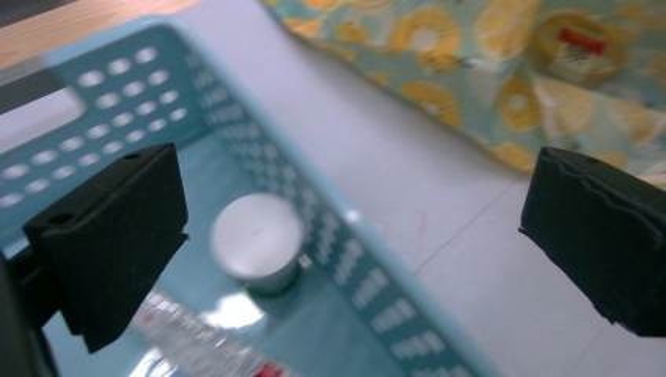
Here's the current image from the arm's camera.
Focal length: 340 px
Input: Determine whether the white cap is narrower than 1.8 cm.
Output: no
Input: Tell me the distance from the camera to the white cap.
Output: 15.3 cm
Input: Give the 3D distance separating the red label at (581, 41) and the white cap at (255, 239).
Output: 30.5 cm
